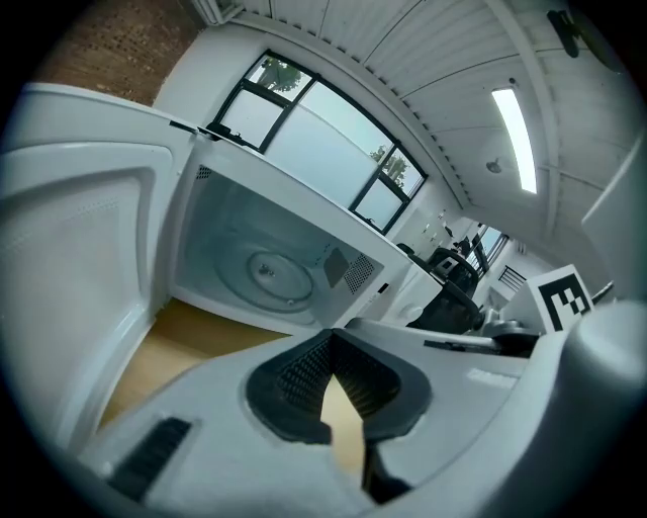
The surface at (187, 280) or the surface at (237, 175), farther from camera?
The surface at (187, 280).
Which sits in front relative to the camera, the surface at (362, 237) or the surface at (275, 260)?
The surface at (362, 237).
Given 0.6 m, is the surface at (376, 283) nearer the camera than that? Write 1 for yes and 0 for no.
1
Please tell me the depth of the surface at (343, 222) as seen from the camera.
0.182 m.
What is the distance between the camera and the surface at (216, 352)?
0.170 m.
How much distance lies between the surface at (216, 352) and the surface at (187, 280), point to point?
0.117 m.
